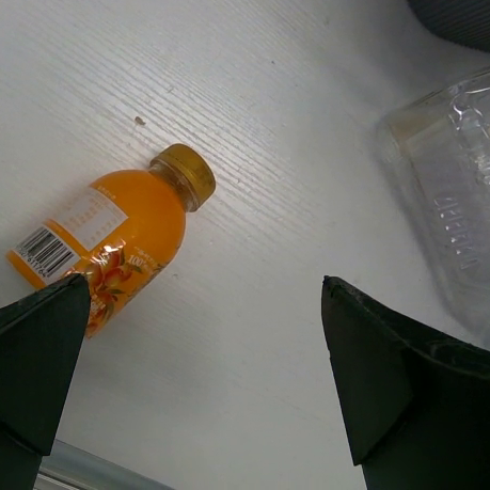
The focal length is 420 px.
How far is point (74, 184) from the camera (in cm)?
26.2
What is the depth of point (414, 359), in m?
0.078
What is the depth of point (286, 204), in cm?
30.1
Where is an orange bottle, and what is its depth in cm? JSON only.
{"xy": [111, 237], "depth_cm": 20.7}
